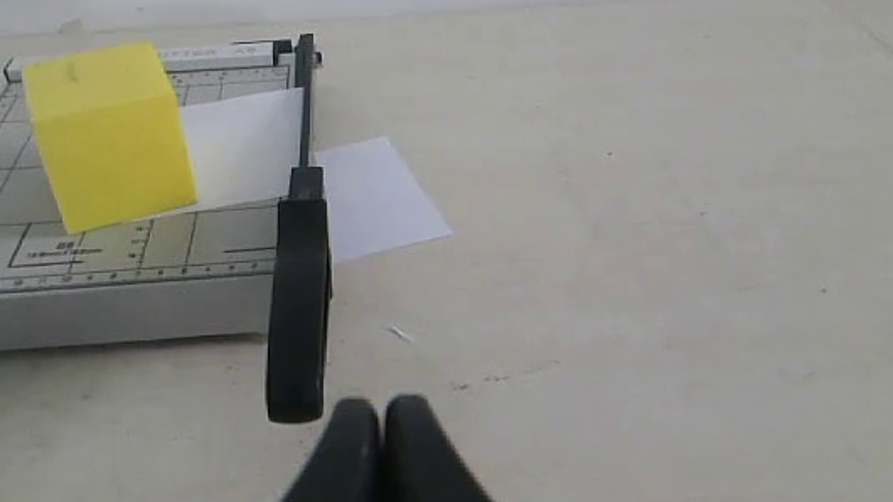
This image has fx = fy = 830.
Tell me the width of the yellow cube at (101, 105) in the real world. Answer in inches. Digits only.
2
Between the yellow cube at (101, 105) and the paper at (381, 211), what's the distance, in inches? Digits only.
6
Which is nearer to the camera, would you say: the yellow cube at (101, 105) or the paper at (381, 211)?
yellow cube
